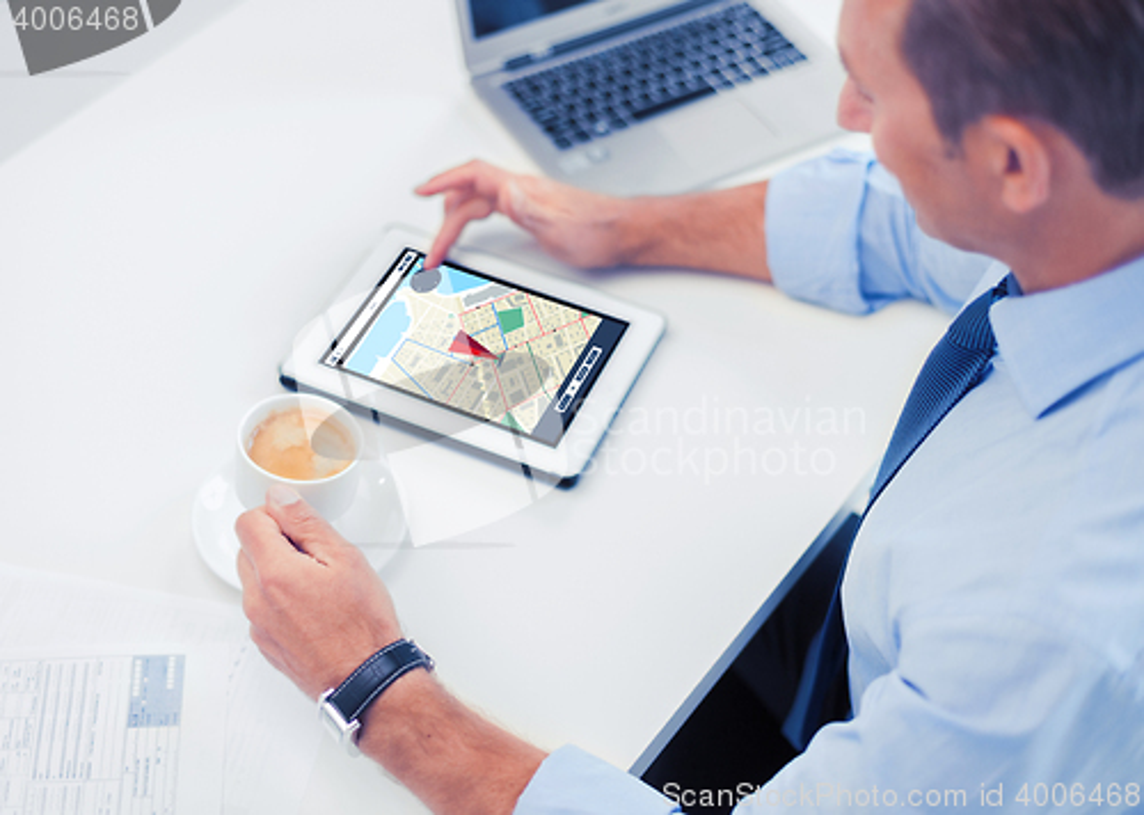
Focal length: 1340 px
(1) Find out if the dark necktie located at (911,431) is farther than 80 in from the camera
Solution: No
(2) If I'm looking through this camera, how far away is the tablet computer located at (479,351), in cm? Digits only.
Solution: 98.6
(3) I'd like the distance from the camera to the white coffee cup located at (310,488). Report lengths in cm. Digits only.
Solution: 84.8
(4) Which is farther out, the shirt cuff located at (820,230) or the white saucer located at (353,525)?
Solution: shirt cuff
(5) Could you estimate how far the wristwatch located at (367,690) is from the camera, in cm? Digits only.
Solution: 83.3
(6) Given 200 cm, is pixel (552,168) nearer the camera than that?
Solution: Yes
